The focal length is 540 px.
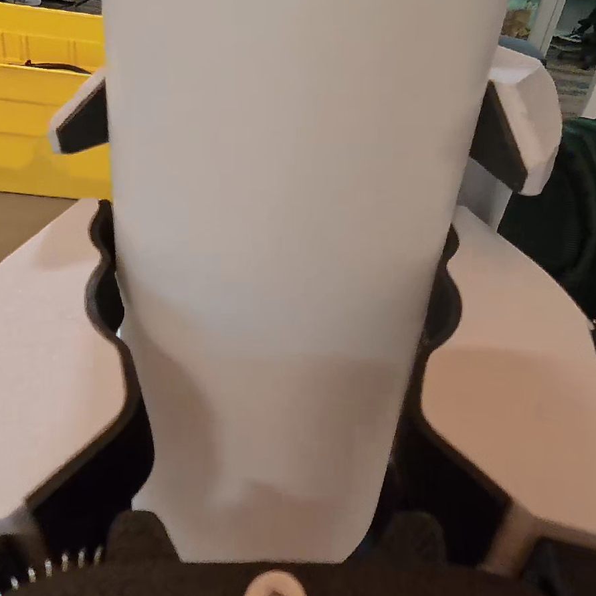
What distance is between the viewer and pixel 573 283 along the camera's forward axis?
0.339m

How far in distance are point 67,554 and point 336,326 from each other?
54 millimetres

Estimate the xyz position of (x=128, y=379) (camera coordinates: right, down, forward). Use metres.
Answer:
(-0.025, 0.011, 0.079)

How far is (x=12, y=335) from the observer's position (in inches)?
3.38

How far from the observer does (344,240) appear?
9.0 cm

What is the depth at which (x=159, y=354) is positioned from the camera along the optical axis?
0.110m

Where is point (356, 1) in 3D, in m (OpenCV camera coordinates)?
(0.008, -0.040, 0.068)

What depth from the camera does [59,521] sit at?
0.220 feet

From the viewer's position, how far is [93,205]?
117mm

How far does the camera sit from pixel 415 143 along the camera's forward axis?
84 mm

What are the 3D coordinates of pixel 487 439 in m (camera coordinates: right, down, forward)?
(0.024, 0.018, 0.073)

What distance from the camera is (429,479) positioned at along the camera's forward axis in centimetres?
7.5

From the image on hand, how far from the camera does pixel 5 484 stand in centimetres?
6.7

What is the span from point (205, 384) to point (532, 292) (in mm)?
63
